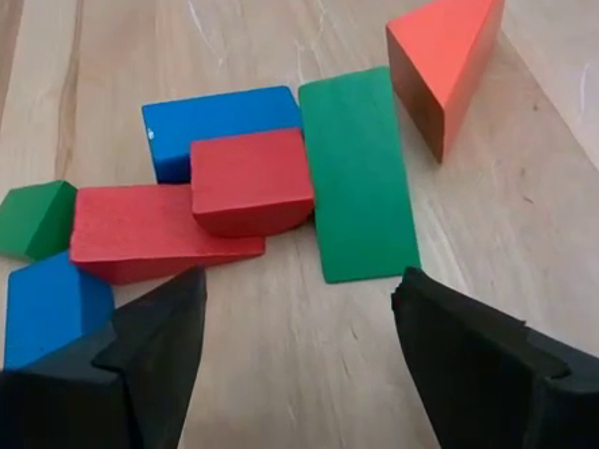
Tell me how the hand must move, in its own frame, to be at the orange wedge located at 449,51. 4.5 centimeters right / 5.4 centimeters up / 4.3 centimeters forward.
